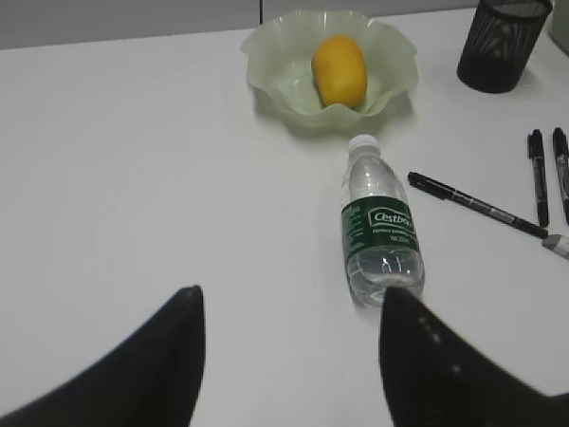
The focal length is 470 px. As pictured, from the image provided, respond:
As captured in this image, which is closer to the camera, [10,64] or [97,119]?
[97,119]

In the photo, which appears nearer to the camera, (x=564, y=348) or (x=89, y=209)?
(x=564, y=348)

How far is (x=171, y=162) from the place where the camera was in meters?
0.501

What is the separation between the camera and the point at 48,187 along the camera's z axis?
0.475 m

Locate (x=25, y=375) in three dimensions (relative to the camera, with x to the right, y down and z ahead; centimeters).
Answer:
(-19.3, 12.0, 35.3)

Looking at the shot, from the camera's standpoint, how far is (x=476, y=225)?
0.452 m

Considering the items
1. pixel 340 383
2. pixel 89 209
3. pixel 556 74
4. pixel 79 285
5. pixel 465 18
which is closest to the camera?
pixel 340 383

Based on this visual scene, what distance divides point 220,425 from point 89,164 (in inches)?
12.02

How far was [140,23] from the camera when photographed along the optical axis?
0.646 meters

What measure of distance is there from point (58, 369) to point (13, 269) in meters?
0.110

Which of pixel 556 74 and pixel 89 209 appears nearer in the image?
pixel 89 209

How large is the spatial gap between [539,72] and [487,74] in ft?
0.326

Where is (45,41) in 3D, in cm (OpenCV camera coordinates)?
(-32.9, -23.8, 63.9)

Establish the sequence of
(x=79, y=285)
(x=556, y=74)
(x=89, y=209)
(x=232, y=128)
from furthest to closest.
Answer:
1. (x=556, y=74)
2. (x=232, y=128)
3. (x=89, y=209)
4. (x=79, y=285)

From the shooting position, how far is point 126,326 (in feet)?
1.243

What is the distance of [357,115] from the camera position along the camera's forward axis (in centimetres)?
49.6

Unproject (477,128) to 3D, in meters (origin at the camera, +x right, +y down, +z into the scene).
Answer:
(0.224, -0.099, 0.542)

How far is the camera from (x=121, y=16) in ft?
2.079

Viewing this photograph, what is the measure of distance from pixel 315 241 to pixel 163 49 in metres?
0.382

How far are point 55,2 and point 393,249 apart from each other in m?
0.548

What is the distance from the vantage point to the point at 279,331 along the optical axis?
0.378 m

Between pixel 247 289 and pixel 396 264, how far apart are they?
13.2cm

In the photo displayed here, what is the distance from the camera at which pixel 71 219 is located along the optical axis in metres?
0.448
